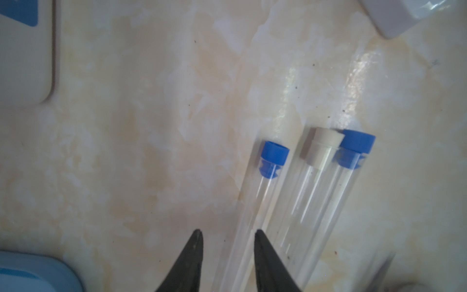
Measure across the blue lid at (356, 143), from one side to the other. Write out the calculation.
Physical size ≈ 1.0 cm
Opposite edges: (354, 151), (359, 132)
Apparent size = √((359 - 354)² + (151 - 132)²) = 20 px
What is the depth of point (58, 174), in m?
0.137
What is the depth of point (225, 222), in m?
0.124
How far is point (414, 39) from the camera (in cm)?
9.1
